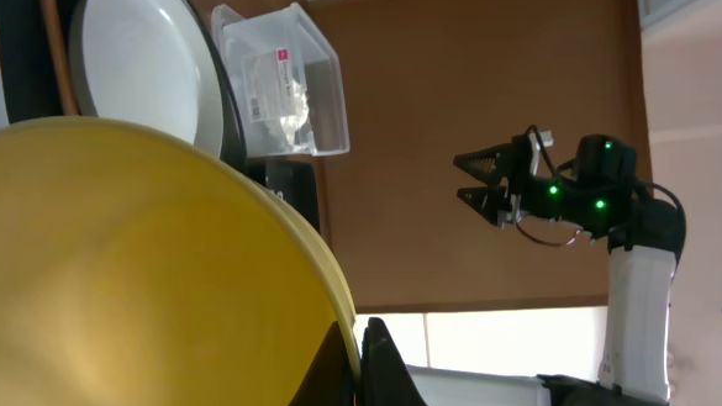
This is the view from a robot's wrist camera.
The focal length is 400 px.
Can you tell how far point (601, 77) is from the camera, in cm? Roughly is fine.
98 centimeters
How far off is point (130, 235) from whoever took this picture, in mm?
130 millimeters
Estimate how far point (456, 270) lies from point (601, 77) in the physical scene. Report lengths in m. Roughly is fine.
0.60 meters
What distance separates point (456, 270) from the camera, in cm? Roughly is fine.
106 centimeters
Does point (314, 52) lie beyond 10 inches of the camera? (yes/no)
yes
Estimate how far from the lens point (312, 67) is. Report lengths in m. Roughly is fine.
0.79 meters
